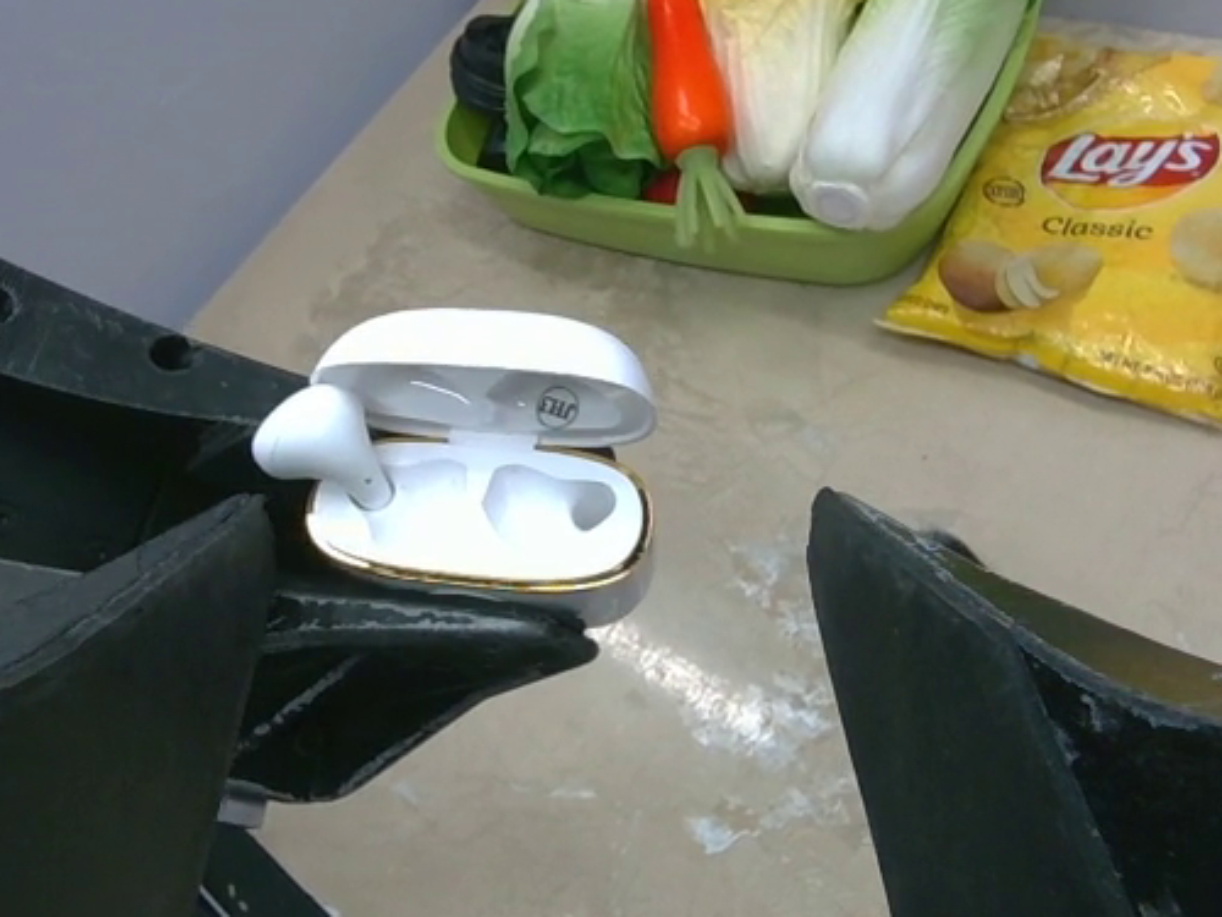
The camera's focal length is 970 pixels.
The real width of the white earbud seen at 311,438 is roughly 1.8cm.
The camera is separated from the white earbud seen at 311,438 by 14.2cm.
